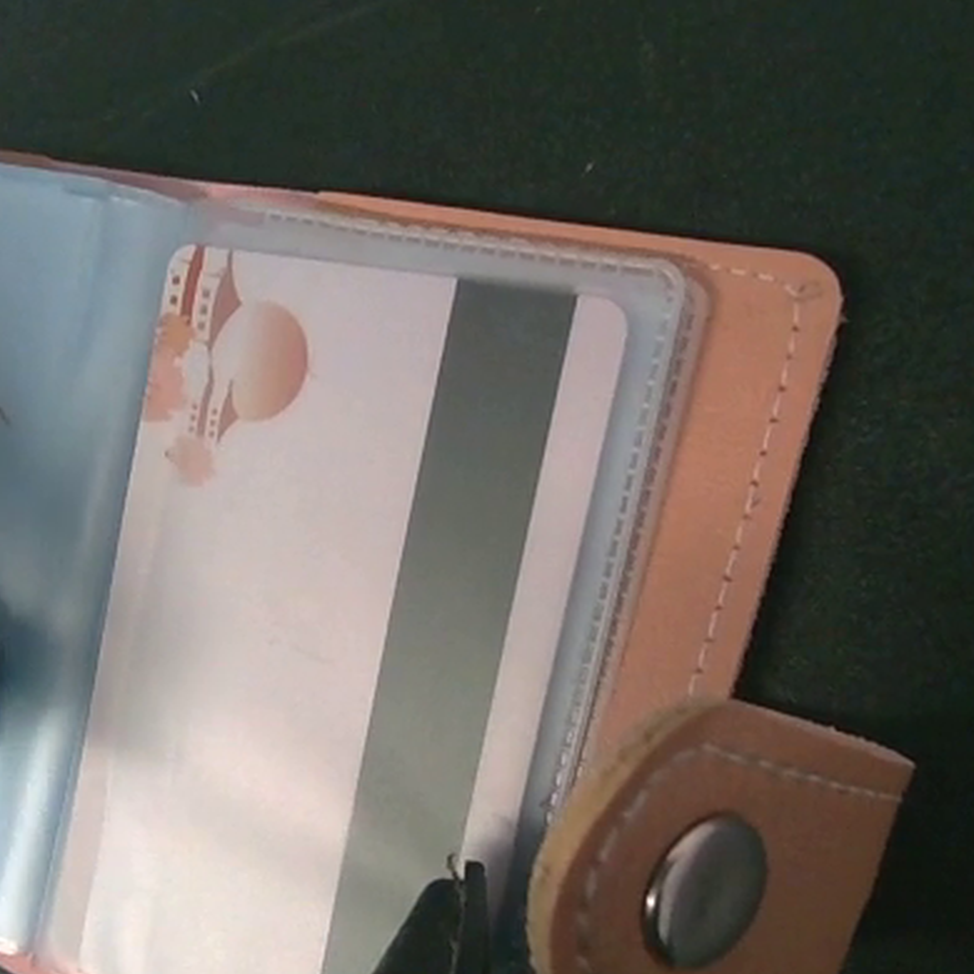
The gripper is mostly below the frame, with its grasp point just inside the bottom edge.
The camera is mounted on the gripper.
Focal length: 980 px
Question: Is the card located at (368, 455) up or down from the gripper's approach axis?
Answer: It's up.

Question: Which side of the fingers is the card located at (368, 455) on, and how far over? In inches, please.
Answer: For the card located at (368, 455): 0.6 in left.

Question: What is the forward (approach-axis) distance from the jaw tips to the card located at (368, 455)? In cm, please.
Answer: Around 2.9 cm forward.

